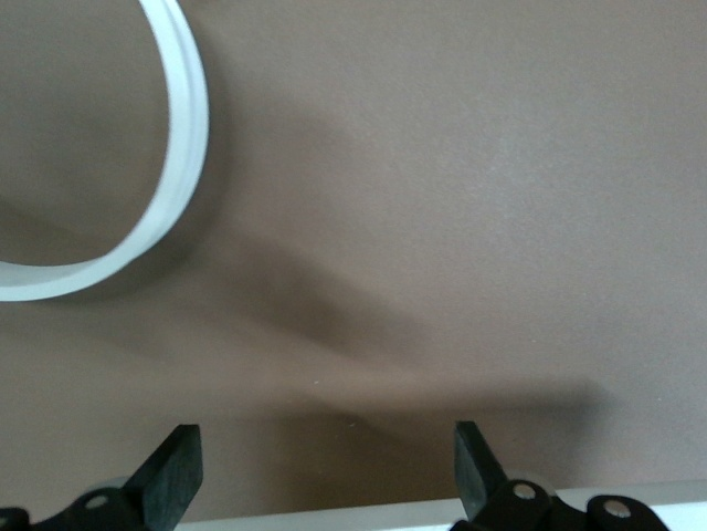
The camera depth at the spot at (91, 305) is 19.9 cm.
The camera depth at the spot at (505, 277) is 20.9 cm.
The camera depth at the spot at (442, 163) is 19.0 cm.
The camera's distance to the spot at (227, 99) comes out to 17.6 cm.
Relative to the camera, the spot at (313, 247) sits at a depth of 19.8 cm.
